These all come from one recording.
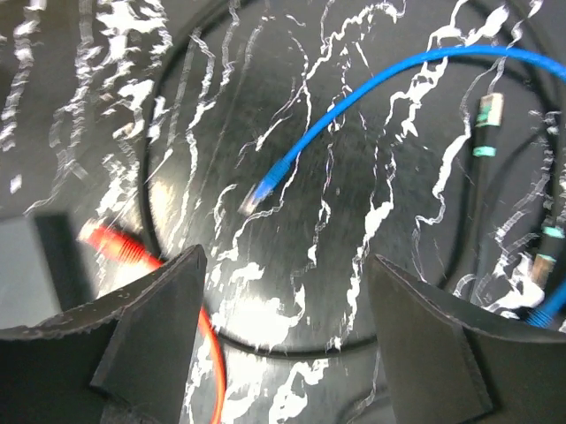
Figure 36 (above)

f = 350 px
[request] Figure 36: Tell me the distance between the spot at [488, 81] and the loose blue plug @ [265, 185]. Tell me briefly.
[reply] Around 0.18m, point to point.
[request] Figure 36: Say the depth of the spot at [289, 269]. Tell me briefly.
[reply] 0.26m from the camera.
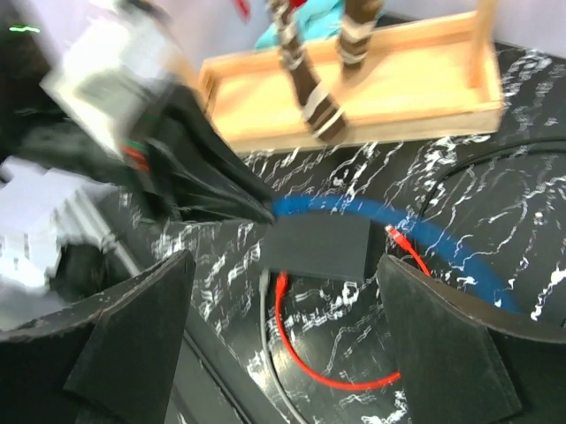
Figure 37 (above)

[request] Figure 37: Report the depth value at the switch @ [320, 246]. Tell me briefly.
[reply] 0.50m from the camera.
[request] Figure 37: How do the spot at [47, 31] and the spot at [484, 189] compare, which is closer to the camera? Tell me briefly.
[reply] It looks like the spot at [484, 189] is nearer.
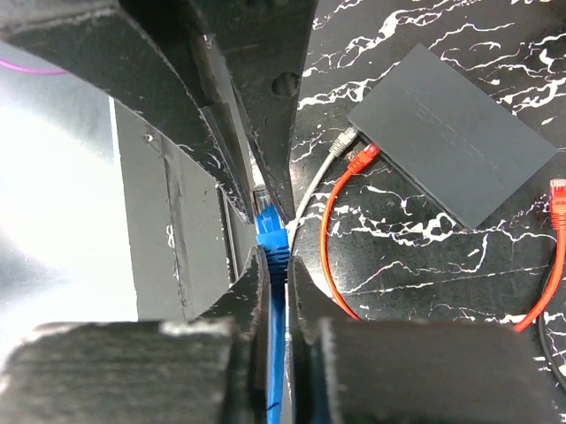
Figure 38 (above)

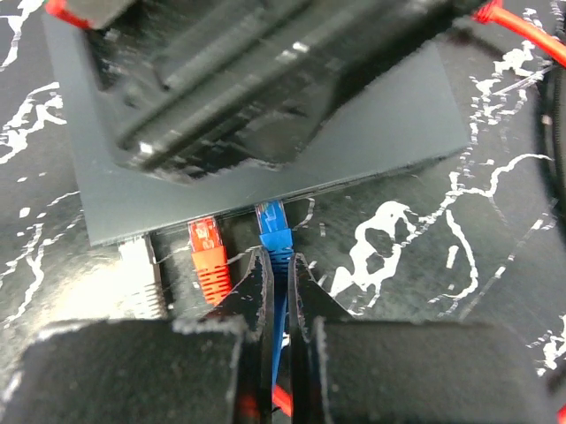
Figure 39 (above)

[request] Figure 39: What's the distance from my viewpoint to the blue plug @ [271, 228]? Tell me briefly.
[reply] 0.14m or so.
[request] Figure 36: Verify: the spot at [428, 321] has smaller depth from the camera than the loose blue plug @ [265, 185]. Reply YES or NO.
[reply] YES
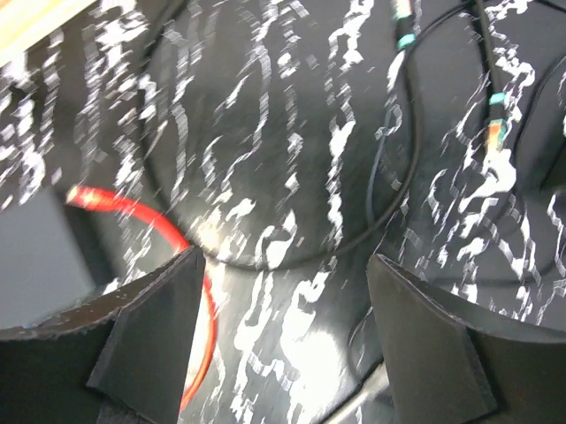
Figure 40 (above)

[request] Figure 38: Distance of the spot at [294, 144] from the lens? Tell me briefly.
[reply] Maybe 0.37m.
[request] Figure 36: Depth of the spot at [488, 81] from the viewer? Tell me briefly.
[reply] 0.25m.
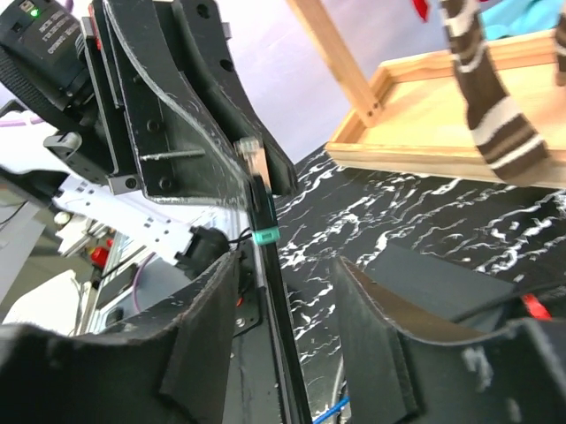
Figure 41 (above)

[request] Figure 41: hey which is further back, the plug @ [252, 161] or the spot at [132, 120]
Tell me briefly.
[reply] The spot at [132, 120] sits farther back.
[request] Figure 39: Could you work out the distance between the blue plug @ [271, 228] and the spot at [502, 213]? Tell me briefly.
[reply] Roughly 0.11m in a straight line.
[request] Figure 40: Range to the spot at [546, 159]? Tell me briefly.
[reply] About 0.26m from the camera.
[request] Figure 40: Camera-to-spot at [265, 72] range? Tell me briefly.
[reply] That's 0.30m.
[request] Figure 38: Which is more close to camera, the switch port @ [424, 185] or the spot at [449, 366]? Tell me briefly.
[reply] The spot at [449, 366].
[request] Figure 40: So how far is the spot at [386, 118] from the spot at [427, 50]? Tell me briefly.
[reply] Looks like 0.06m.
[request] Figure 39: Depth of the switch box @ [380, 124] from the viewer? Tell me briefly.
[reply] It's 0.14m away.
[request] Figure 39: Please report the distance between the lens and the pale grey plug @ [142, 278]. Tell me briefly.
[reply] Close to 0.15m.
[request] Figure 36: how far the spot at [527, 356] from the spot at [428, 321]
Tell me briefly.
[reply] About 0.03m, straight-line.
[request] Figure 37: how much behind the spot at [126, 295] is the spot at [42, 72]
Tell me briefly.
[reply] by 0.11m
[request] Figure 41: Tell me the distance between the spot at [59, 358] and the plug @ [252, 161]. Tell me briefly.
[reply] Roughly 0.11m.
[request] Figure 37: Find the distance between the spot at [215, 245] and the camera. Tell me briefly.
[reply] The depth is 0.59m.
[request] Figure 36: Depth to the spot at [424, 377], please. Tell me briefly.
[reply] That's 0.08m.
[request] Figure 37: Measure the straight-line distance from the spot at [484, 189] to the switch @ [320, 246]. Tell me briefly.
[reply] I'd say 0.25m.
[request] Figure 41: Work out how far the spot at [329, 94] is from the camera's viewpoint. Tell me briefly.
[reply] About 0.74m.
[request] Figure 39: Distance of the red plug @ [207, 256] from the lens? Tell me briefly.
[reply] Looks like 0.14m.
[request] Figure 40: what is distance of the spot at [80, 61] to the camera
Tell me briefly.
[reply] Around 0.32m.
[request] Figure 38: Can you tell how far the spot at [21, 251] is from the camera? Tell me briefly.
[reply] Its depth is about 0.44m.
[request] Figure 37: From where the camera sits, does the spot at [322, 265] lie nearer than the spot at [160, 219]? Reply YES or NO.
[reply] NO
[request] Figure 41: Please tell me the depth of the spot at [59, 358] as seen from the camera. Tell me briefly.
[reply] I'd estimate 0.04m.
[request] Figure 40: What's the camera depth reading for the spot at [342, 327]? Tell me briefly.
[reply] I'd estimate 0.29m.
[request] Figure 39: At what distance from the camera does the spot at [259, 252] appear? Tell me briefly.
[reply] The camera is 0.14m from the spot at [259, 252].
